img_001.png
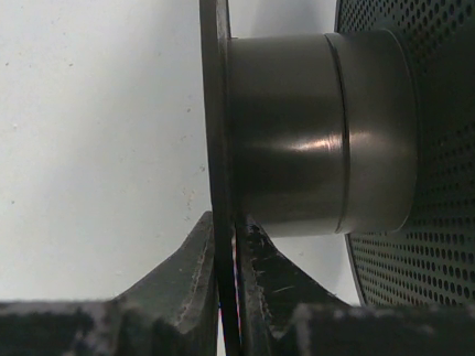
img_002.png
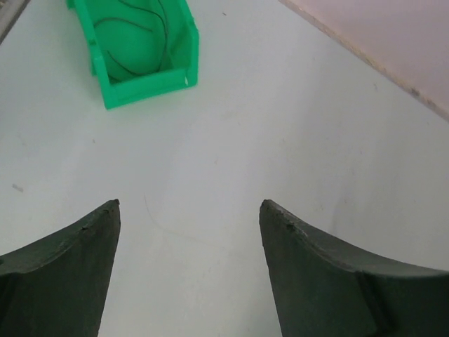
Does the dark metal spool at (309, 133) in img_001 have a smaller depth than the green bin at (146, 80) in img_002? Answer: yes
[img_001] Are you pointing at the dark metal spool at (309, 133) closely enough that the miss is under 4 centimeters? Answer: yes
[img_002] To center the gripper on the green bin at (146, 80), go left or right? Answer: left
